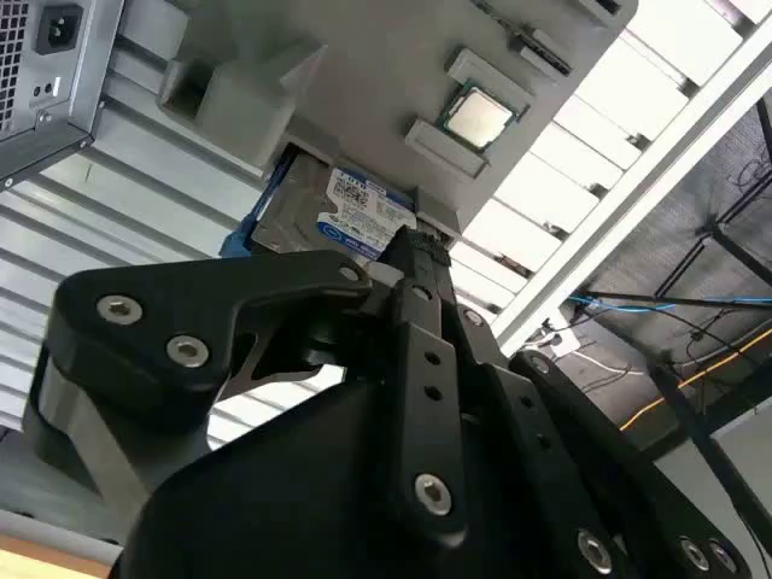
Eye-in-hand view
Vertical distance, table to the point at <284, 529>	0.291 m
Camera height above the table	0.324 m
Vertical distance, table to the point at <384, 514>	0.287 m
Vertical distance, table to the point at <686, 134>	0.000 m
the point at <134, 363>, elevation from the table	0.274 m
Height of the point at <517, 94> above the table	0.019 m
